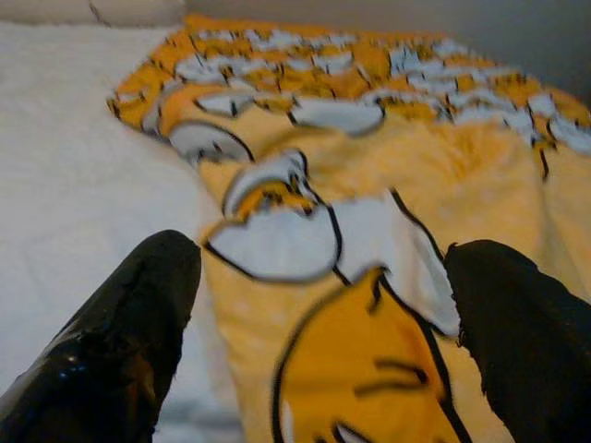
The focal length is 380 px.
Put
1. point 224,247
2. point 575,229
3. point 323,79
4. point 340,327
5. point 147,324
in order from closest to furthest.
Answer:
point 147,324 → point 340,327 → point 224,247 → point 575,229 → point 323,79

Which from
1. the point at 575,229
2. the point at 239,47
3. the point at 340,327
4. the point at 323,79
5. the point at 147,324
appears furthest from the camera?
the point at 239,47

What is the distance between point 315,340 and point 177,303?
0.611ft

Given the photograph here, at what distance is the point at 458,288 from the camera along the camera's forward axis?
99 millimetres

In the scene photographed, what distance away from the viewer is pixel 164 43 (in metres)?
0.93

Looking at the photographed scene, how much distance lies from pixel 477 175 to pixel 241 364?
27.3cm

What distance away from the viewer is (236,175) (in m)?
0.40

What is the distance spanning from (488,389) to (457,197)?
0.913 ft

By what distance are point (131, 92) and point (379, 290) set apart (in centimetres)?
56.5

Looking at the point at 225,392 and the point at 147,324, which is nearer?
the point at 147,324

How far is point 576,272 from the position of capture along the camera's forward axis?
1.040 feet

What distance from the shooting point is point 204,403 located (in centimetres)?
25.7

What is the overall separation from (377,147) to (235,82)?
0.35m

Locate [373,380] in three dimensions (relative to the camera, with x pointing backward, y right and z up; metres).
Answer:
(-0.234, 0.048, -0.101)

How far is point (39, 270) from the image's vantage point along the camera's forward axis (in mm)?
331

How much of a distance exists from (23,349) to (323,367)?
22.5cm

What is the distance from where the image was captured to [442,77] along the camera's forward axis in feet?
2.66

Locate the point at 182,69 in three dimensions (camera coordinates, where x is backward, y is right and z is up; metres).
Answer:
(-0.768, -0.233, 0.306)

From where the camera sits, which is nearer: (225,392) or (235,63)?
(225,392)

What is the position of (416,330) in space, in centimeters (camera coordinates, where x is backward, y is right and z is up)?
(-25.2, 8.1, -7.5)

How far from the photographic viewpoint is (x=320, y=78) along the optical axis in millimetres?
752

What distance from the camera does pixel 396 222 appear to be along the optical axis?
1.089 feet

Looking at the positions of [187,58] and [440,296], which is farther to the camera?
[187,58]
